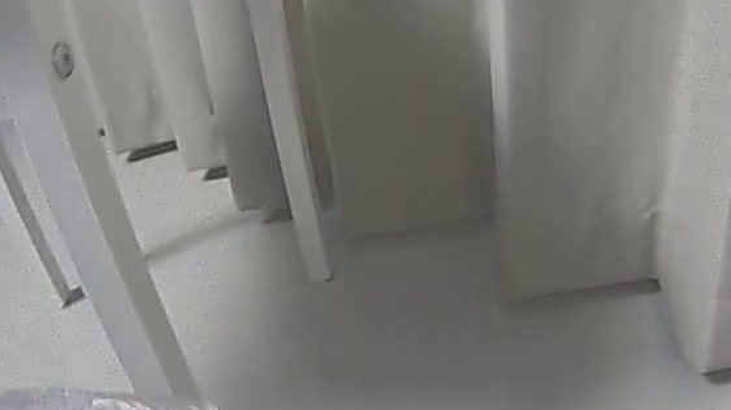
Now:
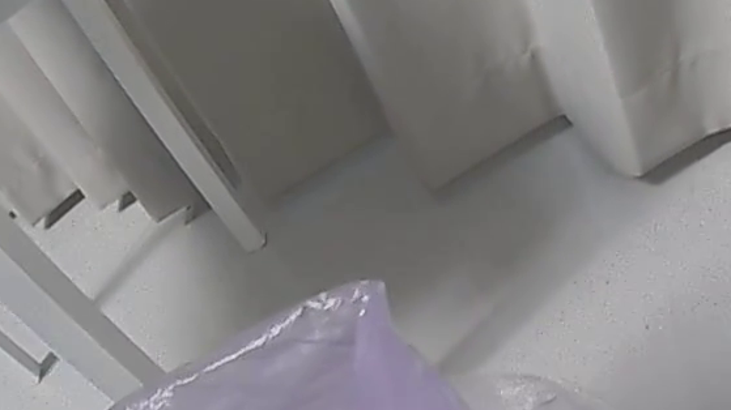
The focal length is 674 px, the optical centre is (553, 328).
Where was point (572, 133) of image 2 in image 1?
[657, 300]
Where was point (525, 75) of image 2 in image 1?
[638, 230]
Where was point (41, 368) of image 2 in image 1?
[68, 297]
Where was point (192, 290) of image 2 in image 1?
[244, 290]
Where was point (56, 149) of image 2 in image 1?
[172, 97]
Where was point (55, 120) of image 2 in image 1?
[184, 73]
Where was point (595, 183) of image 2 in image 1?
[660, 361]
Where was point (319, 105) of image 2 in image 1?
[435, 174]
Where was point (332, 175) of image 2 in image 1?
[419, 242]
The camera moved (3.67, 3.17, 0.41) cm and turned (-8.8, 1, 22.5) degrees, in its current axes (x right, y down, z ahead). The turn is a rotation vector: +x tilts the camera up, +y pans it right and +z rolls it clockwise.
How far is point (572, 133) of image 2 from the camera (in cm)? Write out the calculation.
Match in image 1: (657, 300)
Lens distortion: small
Without the rotation = (657, 300) rotated by (8.8, -1, -22.5) degrees = (608, 161)
Parallax in x = 608 - 572 = 36 px
Pixels from centre = 608 - 553 = 55 px
Depth = (focal length * move right - pixels from centre * move ahead) / parallax = (674 * 3.67 - 55 * 0.41) / 36 = (2473.58 - 22.55) / 36 = 2451.03 / 36 = 68.1 cm
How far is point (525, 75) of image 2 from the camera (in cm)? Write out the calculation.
Match in image 1: (638, 230)
Lens distortion: too large to triangulate
Depth ~ 63.4 cm
